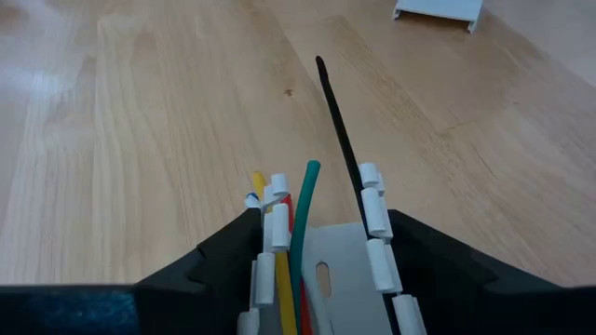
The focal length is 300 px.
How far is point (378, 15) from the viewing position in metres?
0.203

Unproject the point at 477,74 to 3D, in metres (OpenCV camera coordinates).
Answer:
(0.097, -0.053, 0.165)

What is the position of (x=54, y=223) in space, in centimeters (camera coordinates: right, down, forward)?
(-11.8, 2.6, 14.3)

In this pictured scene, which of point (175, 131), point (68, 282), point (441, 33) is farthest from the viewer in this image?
point (441, 33)

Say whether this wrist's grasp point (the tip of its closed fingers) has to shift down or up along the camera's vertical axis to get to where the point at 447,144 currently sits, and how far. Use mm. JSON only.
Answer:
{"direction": "up", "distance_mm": 31}

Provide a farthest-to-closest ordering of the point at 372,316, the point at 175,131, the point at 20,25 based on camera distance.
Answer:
the point at 20,25 > the point at 175,131 > the point at 372,316

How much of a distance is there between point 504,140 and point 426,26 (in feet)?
0.312

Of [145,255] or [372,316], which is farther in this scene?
[145,255]

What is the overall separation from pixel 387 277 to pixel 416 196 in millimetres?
62

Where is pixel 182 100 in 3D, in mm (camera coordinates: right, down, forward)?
(-70, -41, 179)

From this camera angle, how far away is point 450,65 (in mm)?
171

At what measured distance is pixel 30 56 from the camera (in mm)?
220

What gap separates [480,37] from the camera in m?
0.181

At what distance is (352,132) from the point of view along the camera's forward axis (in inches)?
6.01

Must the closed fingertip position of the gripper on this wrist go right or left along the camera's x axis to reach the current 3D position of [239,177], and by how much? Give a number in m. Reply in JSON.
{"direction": "left", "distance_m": 0.039}

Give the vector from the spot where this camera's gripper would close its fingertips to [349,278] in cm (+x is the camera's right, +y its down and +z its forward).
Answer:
(0.9, 2.2, 0.6)

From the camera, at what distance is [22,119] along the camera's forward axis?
0.606 feet

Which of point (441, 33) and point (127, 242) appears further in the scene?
point (441, 33)

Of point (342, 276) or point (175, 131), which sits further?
point (175, 131)

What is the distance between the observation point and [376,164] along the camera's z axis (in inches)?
5.56

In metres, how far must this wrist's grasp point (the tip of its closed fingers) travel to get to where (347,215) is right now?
0.022

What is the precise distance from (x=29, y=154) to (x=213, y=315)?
7.02 inches

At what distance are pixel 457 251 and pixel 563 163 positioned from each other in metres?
0.099

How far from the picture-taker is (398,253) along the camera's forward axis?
3.72 inches

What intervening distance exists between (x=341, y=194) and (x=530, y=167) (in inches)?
3.30

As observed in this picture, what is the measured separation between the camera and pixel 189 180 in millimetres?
148

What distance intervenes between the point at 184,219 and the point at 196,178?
0.071ft
